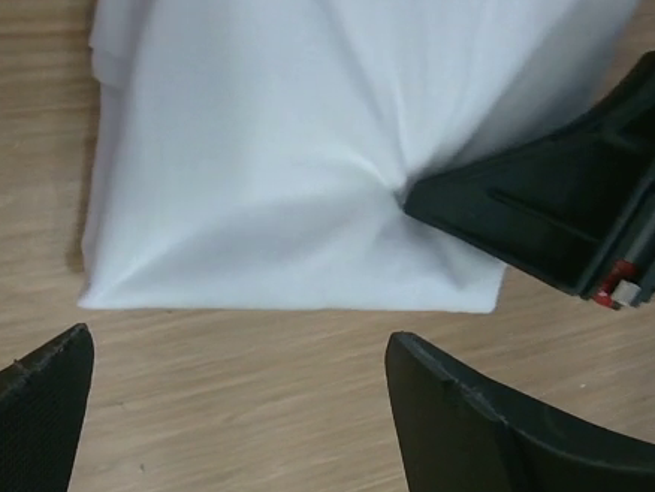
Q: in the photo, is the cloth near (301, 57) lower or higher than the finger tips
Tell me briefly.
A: In the photo, the cloth near (301, 57) appears higher than the finger tips.
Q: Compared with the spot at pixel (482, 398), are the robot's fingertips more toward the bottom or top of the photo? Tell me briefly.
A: The robot's fingertips are closer to the top edge than the spot at pixel (482, 398).
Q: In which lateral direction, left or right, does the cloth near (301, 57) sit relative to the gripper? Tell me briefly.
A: Looks like right.
